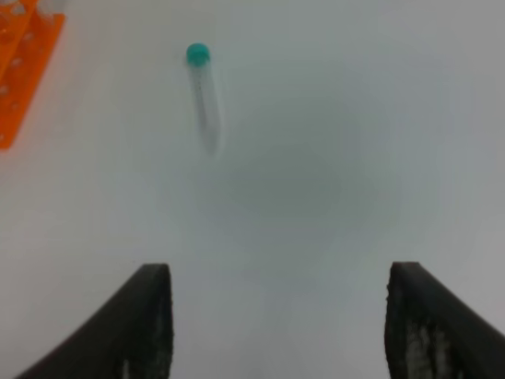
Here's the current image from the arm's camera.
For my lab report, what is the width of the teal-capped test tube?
Approximately 1.8 centimeters.

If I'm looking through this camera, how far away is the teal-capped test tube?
Approximately 47.4 centimeters.

